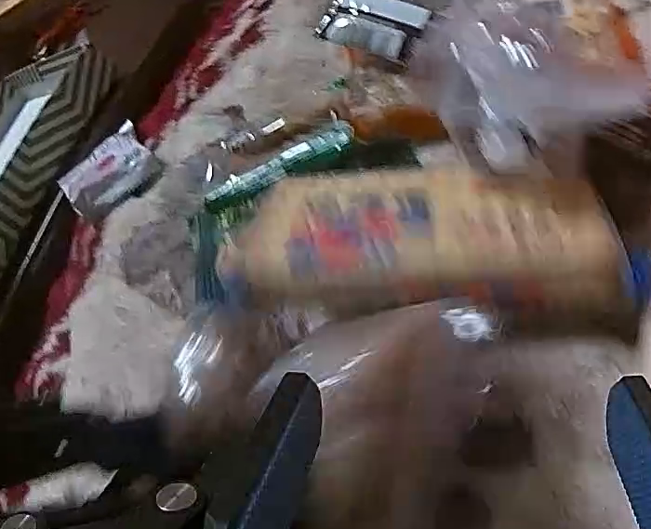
For the point at (217, 109) versus the point at (175, 261), closer to the camera is the point at (175, 261).
Along the camera's viewing axis, the point at (73, 154) is 0.369 m out.
Between the point at (94, 284) and the point at (574, 245), the lens is nearest to the point at (574, 245).
Of the point at (45, 354) and the point at (310, 436), the shallower in depth is the point at (310, 436).
The straight-line distance between the point at (574, 245) and the point at (45, 354) is 0.291 m.
